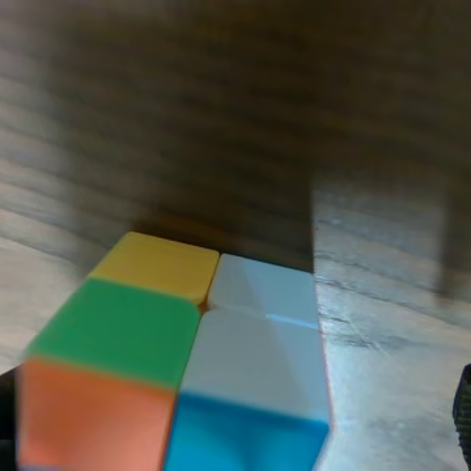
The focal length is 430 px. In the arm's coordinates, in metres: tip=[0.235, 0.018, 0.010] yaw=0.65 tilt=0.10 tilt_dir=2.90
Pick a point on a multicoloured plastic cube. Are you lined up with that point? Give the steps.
Multicoloured plastic cube: pixel (179, 353)
Going straight down, the gripper lands at: (251, 324)
Gap right in the picture ≈ -0.010 m
Gap up in the picture ≈ 0.020 m (measured parallel to the ground, though from here the point appears below the landing spot)
Picture right, in the arm's axes = (cos(yaw), sin(yaw)) = (cos(0.65), sin(0.65)) = (0.796, 0.605)
Picture up, in the arm's axes = (-sin(yaw), cos(yaw)) = (-0.605, 0.796)
Move = gap right * picture right + gap up * picture up = -0.010 * (0.796, 0.605) + 0.020 * (-0.605, 0.796) = (-0.020, 0.010) m
Target = tip + move = (0.235, 0.018) + (-0.020, 0.010) = (0.215, 0.028) m
Distance to move = sqrt((-0.020)^2 + 0.010^2) = 0.022 m
Lined up (within 0.02 m)? 0.022 >= 0.02, so no
